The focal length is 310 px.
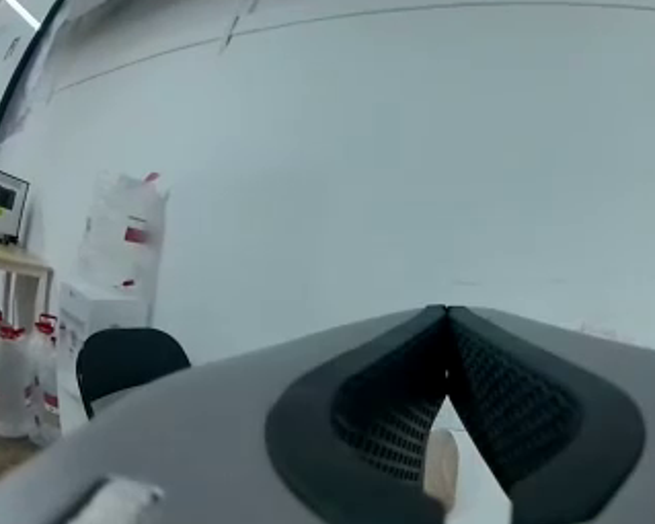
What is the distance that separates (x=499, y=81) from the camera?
2.592ft

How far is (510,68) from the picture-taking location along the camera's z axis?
773 mm

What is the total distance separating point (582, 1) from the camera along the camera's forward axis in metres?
0.625

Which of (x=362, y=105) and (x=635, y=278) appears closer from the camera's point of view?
(x=635, y=278)

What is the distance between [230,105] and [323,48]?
46.8cm

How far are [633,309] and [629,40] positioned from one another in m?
0.991

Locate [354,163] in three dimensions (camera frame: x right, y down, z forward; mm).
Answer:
(78, -321, 1002)

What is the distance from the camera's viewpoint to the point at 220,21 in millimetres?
1407

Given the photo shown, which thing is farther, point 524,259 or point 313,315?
point 313,315

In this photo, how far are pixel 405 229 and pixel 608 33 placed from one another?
42.34 inches

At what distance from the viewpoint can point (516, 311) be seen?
764 millimetres

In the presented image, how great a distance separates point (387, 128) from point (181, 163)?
0.927m

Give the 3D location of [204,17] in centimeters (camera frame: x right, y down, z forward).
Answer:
(-81.9, -129.5, 147.8)

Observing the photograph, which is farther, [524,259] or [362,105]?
[362,105]

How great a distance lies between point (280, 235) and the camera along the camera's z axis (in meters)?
1.100

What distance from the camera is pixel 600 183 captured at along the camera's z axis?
0.654 m

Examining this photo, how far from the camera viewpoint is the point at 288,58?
1.170 metres

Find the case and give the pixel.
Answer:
(438, 465)
